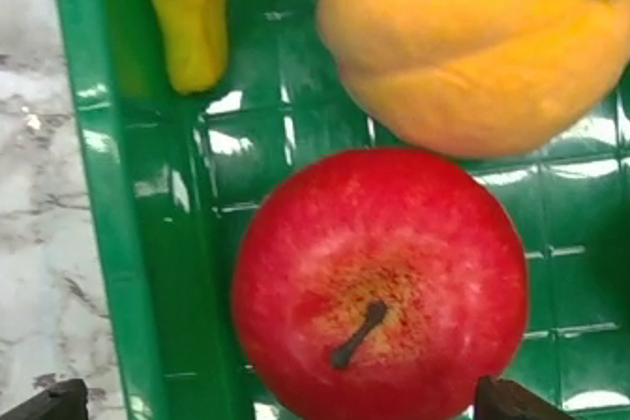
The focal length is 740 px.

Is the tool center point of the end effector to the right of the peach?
No.
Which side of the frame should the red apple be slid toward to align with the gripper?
left
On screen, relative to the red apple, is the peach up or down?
up
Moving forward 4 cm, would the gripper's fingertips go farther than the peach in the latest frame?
No.
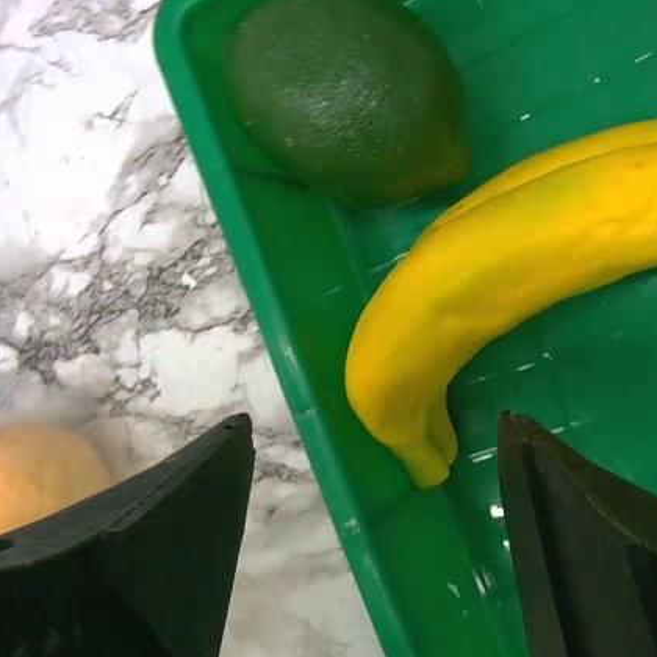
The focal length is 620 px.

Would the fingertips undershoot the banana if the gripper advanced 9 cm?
No.
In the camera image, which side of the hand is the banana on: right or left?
right
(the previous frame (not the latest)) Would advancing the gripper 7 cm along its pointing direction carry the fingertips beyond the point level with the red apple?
Yes.
